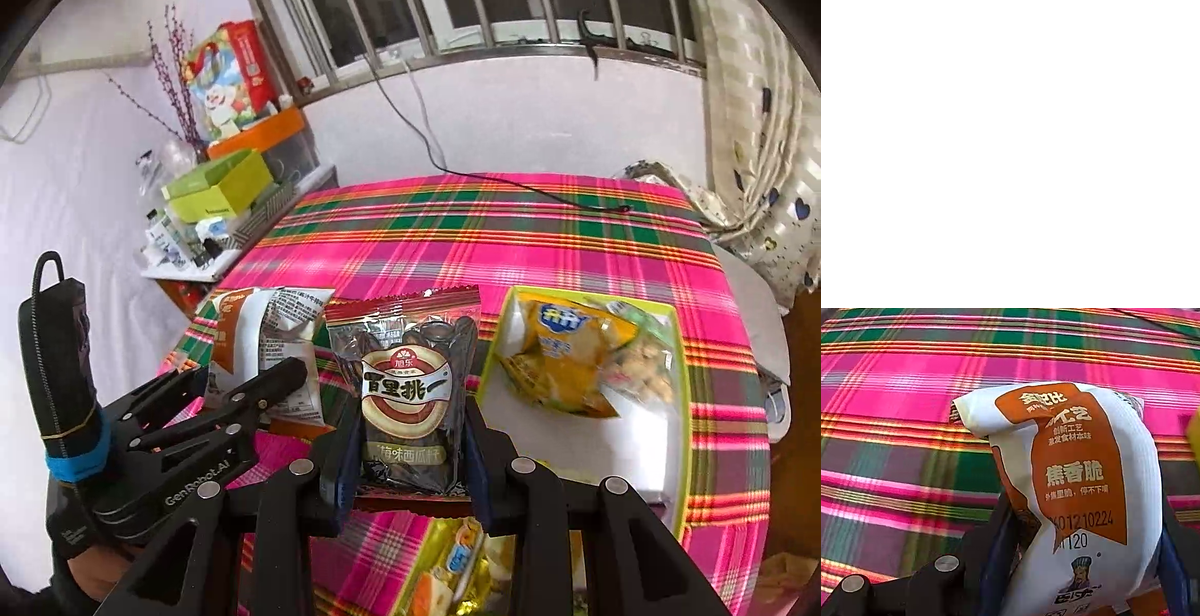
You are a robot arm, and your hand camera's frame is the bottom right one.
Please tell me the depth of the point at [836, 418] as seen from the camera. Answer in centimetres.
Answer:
Maybe 29.6 cm.
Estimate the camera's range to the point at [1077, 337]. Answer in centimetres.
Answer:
That's 38.8 cm.
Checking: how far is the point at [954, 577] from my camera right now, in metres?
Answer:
It's about 0.079 m away.
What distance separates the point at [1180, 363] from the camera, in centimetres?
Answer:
It's about 35.5 cm away.
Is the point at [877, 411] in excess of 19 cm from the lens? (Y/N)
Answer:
Y
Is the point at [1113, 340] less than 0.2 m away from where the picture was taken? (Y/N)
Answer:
N
